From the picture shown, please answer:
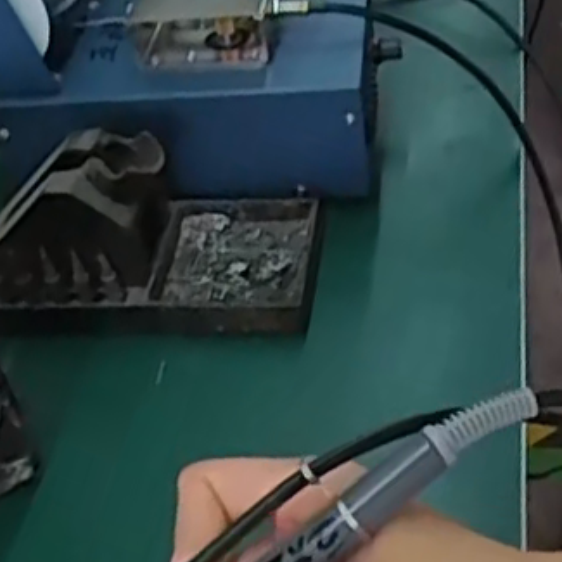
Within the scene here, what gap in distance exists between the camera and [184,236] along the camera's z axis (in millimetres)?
477

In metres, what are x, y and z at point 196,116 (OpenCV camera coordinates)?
(-0.040, -0.077, 0.459)

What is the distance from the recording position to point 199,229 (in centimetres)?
47.6

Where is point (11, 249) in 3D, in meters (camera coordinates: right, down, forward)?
(-0.114, -0.014, 0.425)

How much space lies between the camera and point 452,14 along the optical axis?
605mm

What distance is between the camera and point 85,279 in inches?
16.86

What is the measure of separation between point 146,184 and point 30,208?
49 mm

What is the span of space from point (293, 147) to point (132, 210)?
0.089 m

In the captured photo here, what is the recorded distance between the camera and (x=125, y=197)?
423mm

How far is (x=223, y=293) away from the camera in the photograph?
44.2 centimetres

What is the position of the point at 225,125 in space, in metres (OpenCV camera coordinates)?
(-0.026, -0.074, 0.463)

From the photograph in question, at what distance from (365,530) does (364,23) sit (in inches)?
11.06

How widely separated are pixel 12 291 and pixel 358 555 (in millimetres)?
230

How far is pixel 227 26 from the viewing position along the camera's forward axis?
1.545 feet

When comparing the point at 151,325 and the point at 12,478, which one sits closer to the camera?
the point at 12,478

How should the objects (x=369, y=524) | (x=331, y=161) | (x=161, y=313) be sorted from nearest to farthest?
1. (x=369, y=524)
2. (x=161, y=313)
3. (x=331, y=161)

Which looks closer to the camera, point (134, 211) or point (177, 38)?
point (134, 211)

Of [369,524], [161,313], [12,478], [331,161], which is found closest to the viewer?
[369,524]

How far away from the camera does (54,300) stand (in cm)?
43.6

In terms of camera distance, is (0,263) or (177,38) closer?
(0,263)

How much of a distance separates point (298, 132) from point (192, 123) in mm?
50

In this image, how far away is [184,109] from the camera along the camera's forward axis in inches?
17.94
